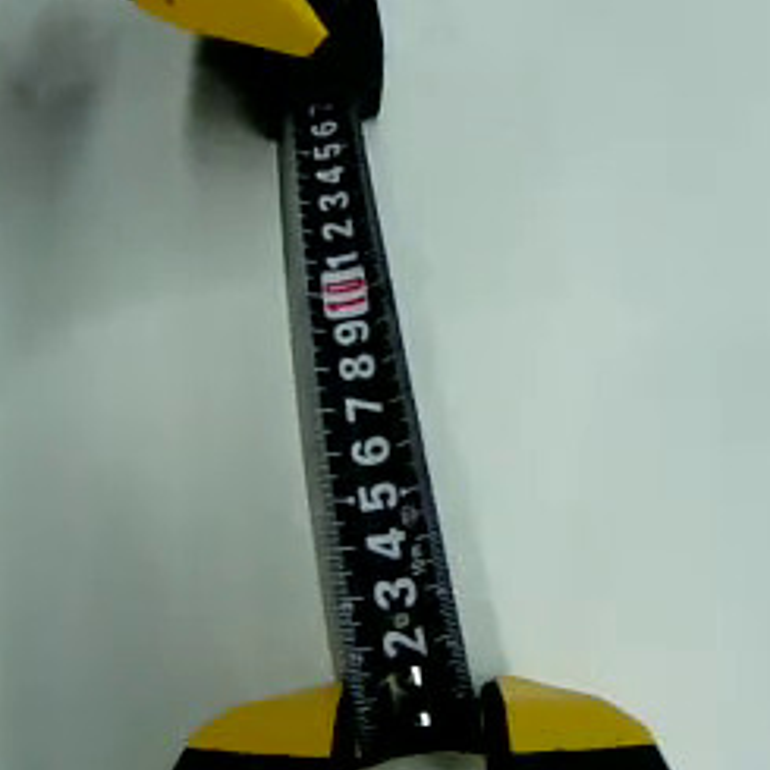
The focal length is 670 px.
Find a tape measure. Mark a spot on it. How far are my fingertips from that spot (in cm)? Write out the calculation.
Where the fingertips would meet: at (444, 675), depth ≈ 12.5 cm
Tape measure: at (410, 693), depth ≈ 11.1 cm
Forward = object depth − fingertip depth = 11.1 − 12.5 = -1.4 cm
Right of the fingertips ≈ -0.7 cm
Down from the fingertips ≈ -0.3 cm
Straight-line distance = √(forward² + right² + down²) = √((-1.4)² + (-0.7)² + (-0.3)²) = 1.6 cm
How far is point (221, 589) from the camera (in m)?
0.14
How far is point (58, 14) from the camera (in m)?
0.26
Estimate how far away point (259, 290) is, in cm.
17.4
